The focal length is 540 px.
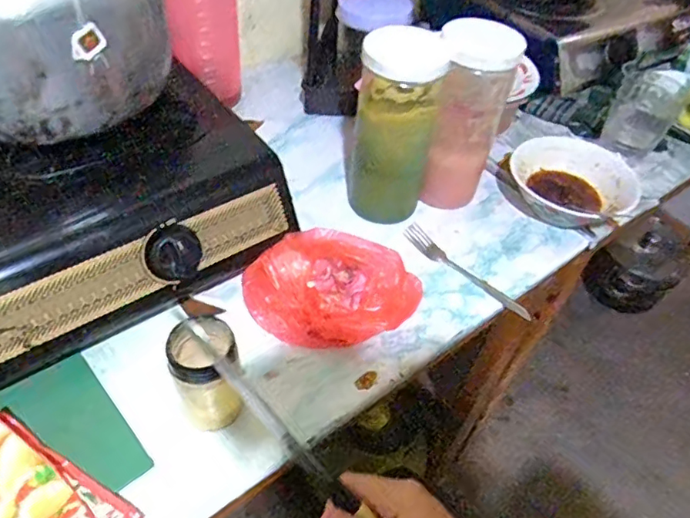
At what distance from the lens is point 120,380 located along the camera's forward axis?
0.504 metres

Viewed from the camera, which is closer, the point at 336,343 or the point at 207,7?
the point at 336,343

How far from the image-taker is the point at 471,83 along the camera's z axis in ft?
1.910

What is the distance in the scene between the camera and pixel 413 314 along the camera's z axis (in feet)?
1.878

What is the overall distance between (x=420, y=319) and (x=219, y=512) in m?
0.265

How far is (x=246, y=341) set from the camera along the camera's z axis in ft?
1.786

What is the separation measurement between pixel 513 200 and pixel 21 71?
0.570m

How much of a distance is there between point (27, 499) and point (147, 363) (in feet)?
0.481

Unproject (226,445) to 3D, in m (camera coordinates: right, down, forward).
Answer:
(-0.103, 0.162, 0.471)

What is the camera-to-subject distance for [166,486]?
447 millimetres

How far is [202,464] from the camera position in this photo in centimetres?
46.2

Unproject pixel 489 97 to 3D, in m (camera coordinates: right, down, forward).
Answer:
(0.158, -0.177, 0.594)

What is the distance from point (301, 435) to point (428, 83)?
1.209ft

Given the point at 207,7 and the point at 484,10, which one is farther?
the point at 484,10

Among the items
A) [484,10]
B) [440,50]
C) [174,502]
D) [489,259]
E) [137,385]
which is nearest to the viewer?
[174,502]

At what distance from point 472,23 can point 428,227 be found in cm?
23.2

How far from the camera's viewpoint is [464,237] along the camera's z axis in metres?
0.674

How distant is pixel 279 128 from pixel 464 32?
0.329m

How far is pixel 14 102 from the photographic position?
1.491 ft

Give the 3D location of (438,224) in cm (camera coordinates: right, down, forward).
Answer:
(11.8, -4.3, 68.1)

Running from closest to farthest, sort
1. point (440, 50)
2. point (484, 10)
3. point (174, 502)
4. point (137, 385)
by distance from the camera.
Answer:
point (174, 502) < point (137, 385) < point (440, 50) < point (484, 10)

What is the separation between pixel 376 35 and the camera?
0.550m

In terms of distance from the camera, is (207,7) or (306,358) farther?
(207,7)
